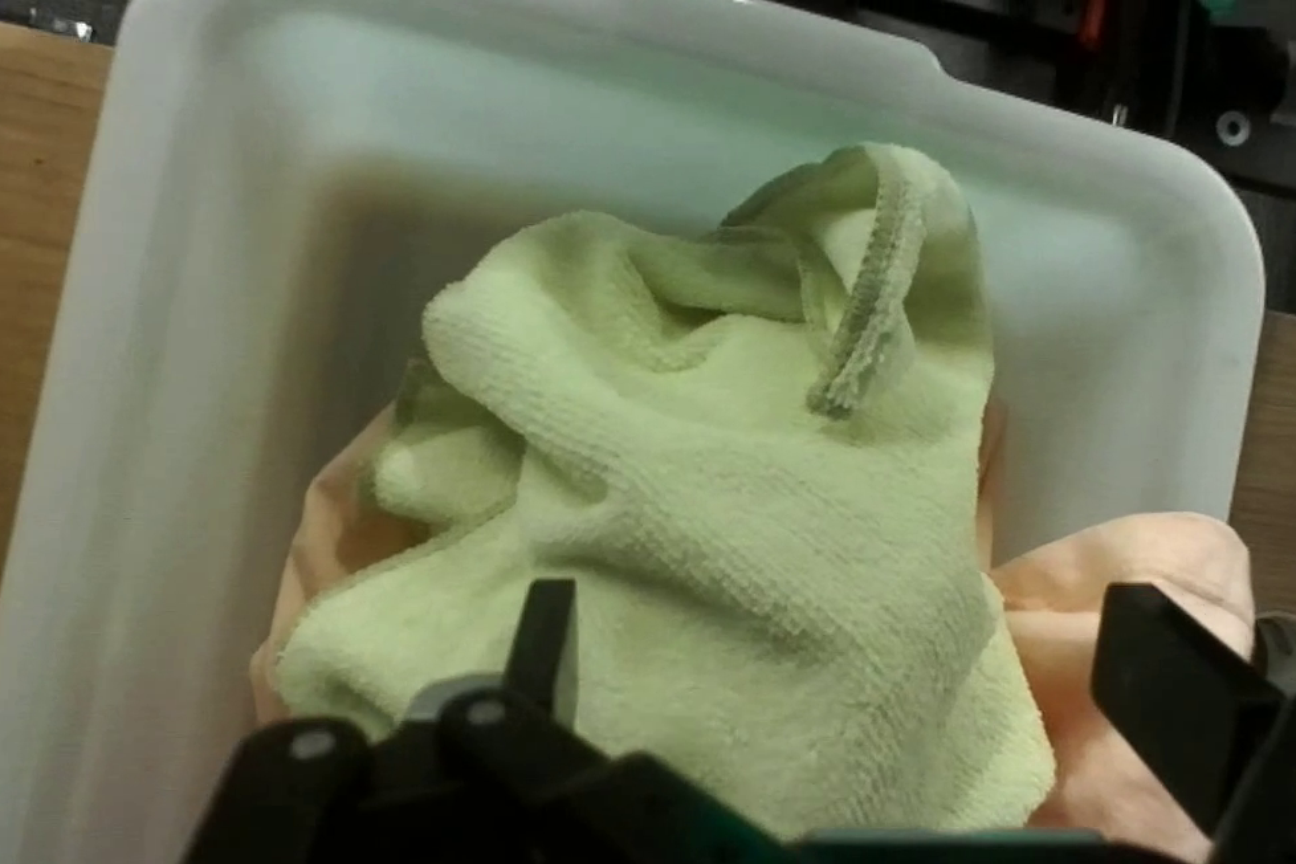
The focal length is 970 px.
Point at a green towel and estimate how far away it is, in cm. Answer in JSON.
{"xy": [685, 439], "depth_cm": 21.0}
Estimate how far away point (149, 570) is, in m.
0.241
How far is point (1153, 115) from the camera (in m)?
0.511
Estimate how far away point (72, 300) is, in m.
0.203
